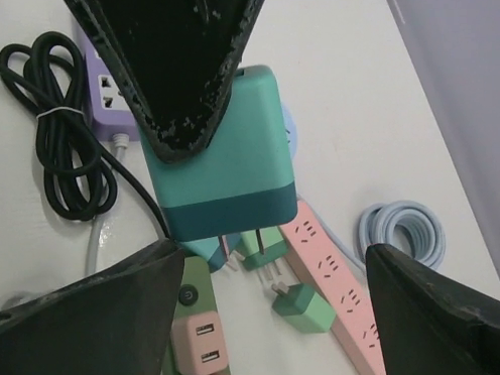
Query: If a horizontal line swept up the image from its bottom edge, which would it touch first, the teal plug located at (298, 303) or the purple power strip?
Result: The teal plug
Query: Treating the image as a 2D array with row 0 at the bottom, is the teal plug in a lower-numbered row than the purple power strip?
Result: Yes
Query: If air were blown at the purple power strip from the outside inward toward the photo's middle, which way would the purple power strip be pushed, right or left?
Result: Right
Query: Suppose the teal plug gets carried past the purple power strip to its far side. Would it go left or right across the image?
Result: Left
